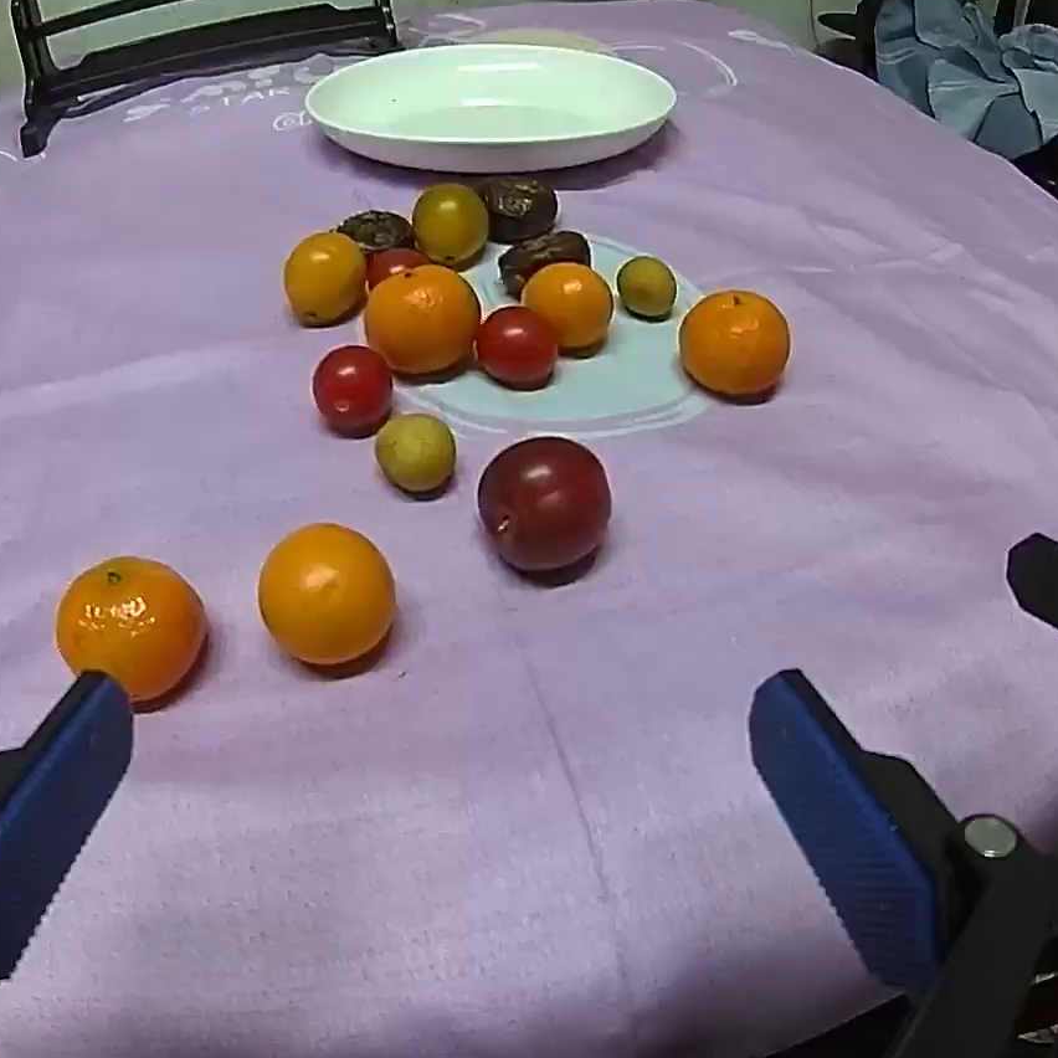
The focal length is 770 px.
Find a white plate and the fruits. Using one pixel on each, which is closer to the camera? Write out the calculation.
White plate: at (492, 107), depth ≈ 51.5 cm
Fruits: at (438, 316), depth ≈ 27.3 cm
Depths: 27.3 < 51.5
Answer: fruits
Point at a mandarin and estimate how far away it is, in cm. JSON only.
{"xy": [132, 628], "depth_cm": 18.1}
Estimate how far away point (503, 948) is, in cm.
13.6
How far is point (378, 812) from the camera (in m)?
0.165
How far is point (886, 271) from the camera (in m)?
0.332
